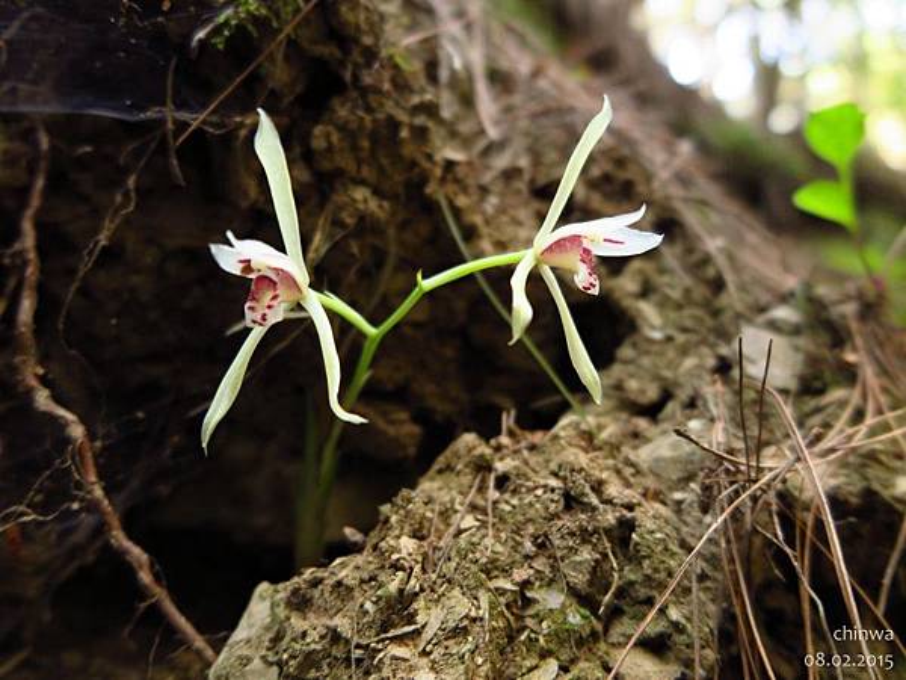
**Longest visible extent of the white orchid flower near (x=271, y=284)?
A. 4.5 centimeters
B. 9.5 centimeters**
A.

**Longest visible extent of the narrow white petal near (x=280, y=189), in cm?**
2.5 centimeters

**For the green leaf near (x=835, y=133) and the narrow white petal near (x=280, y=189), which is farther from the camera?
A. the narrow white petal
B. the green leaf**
B.

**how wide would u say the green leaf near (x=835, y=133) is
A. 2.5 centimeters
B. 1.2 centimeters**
B.

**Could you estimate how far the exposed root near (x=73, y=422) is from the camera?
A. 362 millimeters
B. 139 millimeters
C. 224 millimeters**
B.

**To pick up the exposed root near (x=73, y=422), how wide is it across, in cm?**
0.3 centimeters

